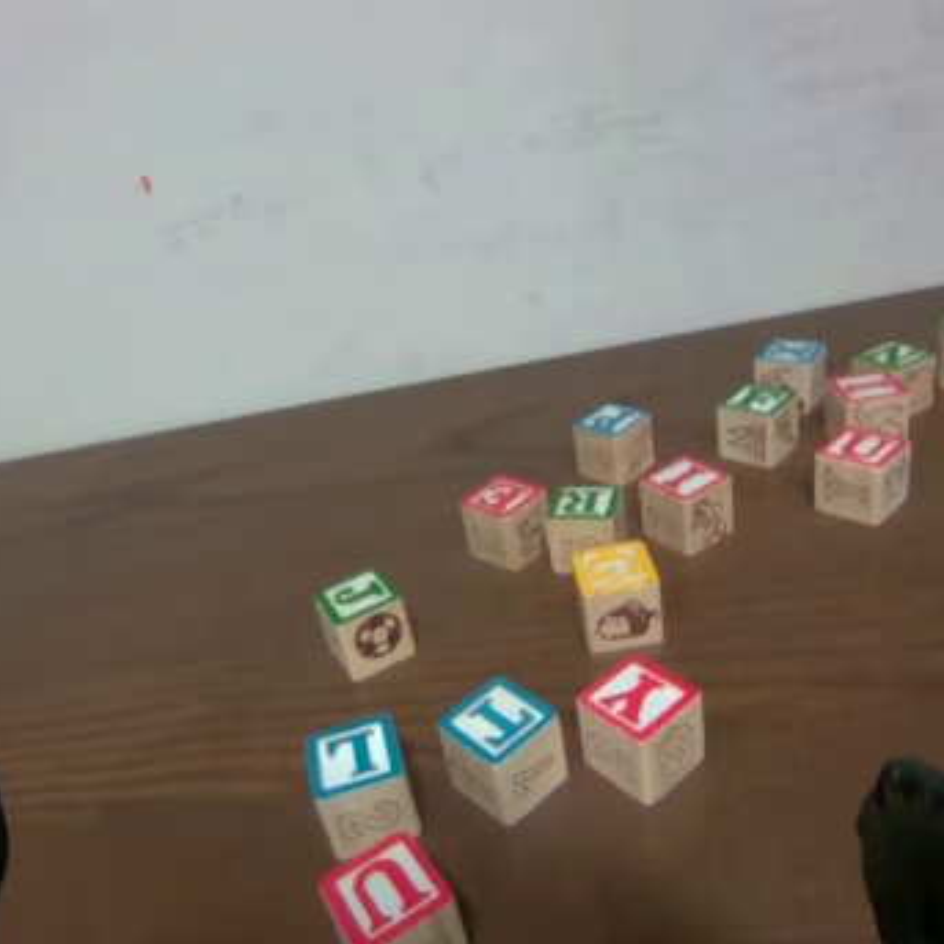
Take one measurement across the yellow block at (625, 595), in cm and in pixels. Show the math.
Actual size ≈ 3.2 cm
Edge pixels: (578, 604), (659, 590)
Apparent size = √((659 − 578)² + (604 − 590)²) = 82 px
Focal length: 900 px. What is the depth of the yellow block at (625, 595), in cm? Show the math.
Depth = focal length × actual size ÷ apparent size = 900 × 3.2 ÷ 82 = 35.1 cm
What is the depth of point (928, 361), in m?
0.45
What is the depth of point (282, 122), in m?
0.55
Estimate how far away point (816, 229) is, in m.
0.58
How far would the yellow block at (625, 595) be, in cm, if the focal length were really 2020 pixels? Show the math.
Depth = focal length × actual size ÷ apparent size = 2020 × 3.2 ÷ 82 = 78.8 cm
